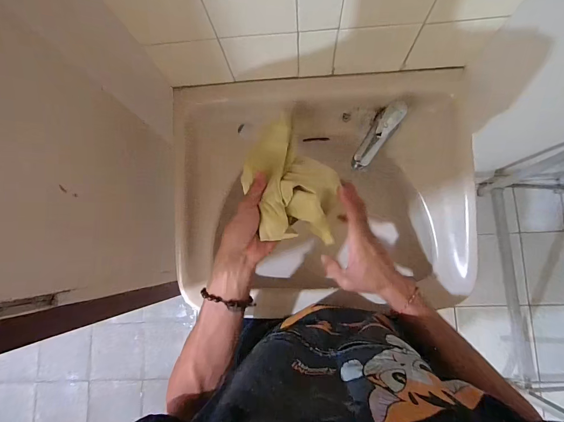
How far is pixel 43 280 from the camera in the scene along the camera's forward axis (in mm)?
469

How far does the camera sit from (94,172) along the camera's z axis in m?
0.532

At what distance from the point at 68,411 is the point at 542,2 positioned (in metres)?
2.644

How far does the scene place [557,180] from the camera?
137.9 cm

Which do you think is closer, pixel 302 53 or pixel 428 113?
pixel 302 53

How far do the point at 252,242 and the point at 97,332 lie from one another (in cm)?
158.5

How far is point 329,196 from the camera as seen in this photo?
17.73 inches

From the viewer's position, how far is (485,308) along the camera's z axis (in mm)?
1324

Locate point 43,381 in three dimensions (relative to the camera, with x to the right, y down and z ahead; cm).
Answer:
(-120.5, 86.5, 157.7)

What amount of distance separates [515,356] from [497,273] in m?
0.327

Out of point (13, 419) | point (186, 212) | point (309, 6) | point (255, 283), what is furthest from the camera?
point (13, 419)

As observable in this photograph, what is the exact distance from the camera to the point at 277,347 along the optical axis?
0.372m

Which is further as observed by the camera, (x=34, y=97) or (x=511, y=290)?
(x=511, y=290)

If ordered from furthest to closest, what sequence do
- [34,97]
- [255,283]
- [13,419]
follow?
[13,419]
[255,283]
[34,97]

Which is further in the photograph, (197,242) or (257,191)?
(197,242)

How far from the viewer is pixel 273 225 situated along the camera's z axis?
15.56 inches

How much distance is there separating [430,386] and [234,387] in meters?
0.185

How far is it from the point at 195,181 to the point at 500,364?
145.7 centimetres

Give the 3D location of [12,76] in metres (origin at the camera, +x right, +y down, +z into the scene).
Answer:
(-0.331, -0.165, 0.384)

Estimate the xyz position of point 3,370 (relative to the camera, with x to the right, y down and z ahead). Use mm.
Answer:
(-1396, 801, 1565)

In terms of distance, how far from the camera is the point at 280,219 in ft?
1.291

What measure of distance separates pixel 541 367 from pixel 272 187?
5.497ft

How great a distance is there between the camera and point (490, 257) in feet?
4.514
